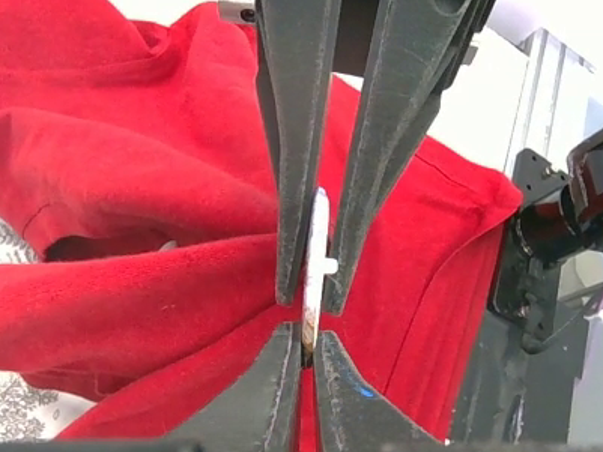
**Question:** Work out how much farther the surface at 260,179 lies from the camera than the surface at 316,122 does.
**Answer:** Close to 0.307 m.

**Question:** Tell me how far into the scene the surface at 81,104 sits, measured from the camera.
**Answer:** 0.427 m or so.

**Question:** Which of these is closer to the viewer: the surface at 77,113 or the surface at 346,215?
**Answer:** The surface at 346,215, by the look of it.

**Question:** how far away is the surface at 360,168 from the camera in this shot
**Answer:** Looks like 0.138 m.

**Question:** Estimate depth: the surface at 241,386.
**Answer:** The camera is 0.100 m from the surface at 241,386.

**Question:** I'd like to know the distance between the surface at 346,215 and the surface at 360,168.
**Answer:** Somewhere around 0.012 m.

